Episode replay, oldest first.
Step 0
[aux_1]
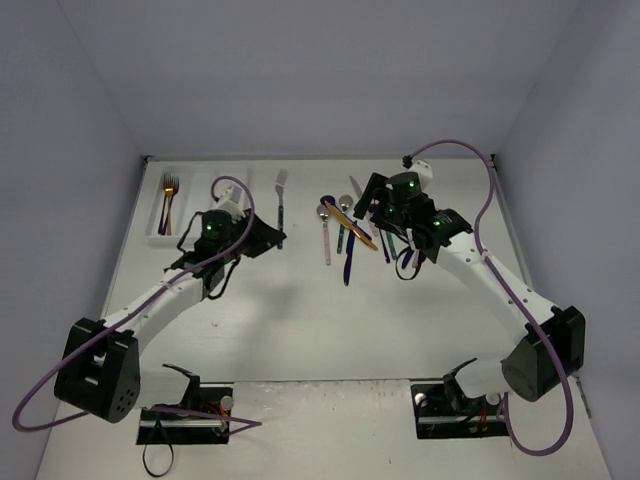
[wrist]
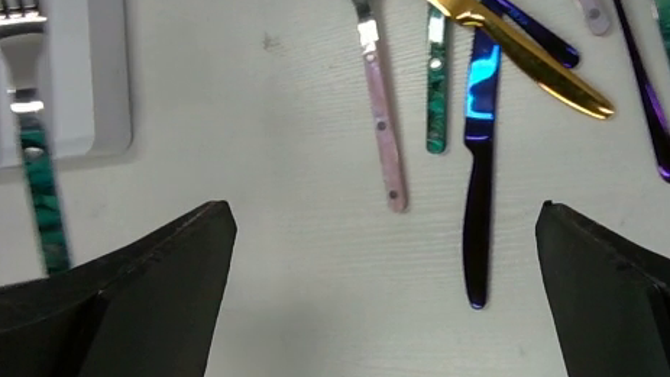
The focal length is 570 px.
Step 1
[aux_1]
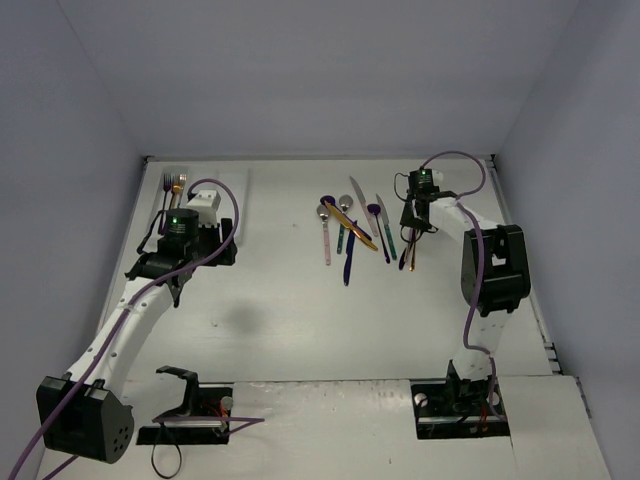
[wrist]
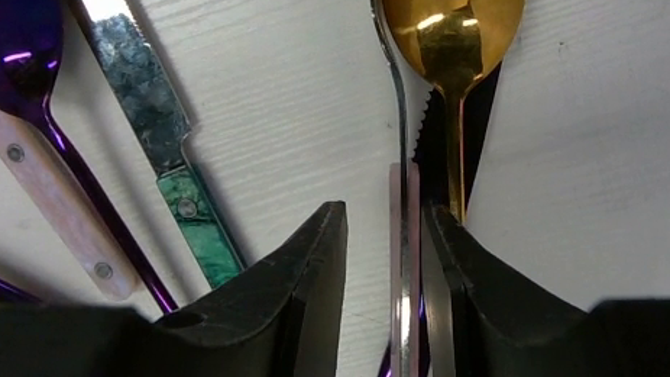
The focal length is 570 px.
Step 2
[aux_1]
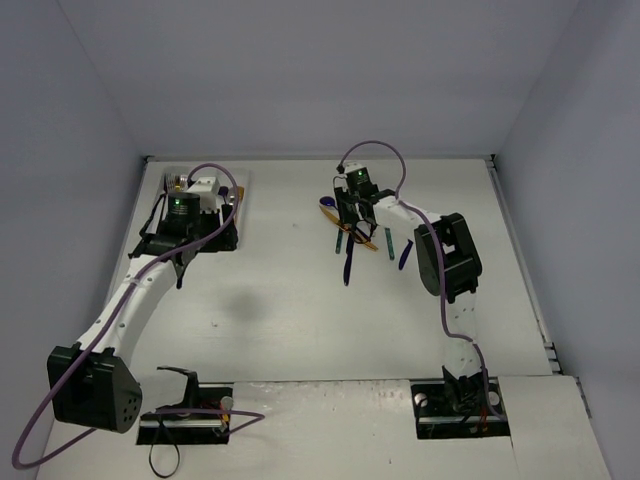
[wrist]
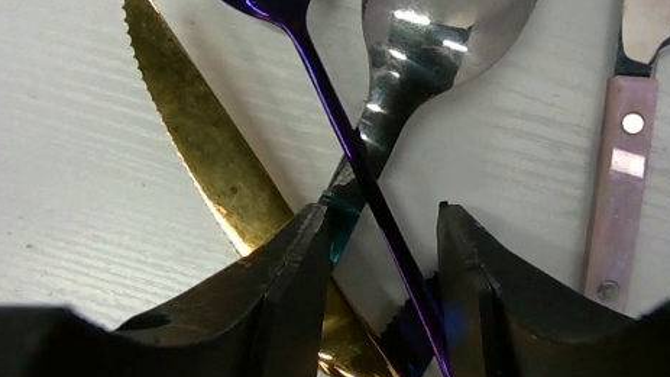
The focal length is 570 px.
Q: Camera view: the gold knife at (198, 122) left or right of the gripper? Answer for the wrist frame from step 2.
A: left
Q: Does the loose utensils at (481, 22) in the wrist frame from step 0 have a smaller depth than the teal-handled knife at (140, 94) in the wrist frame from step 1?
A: no
